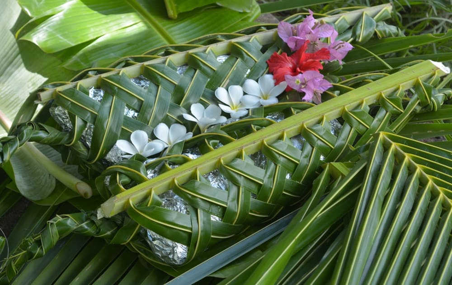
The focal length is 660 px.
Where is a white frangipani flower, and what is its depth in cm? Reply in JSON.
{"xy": [140, 145], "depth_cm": 94.1}
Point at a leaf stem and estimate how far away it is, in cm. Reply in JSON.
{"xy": [58, 172], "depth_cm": 99.7}
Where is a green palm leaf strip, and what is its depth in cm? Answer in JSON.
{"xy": [222, 48], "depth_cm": 102.7}
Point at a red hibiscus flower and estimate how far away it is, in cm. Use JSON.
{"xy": [296, 62], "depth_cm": 103.4}
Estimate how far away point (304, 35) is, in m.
1.033
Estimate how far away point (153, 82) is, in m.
0.971
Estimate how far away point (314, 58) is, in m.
1.017
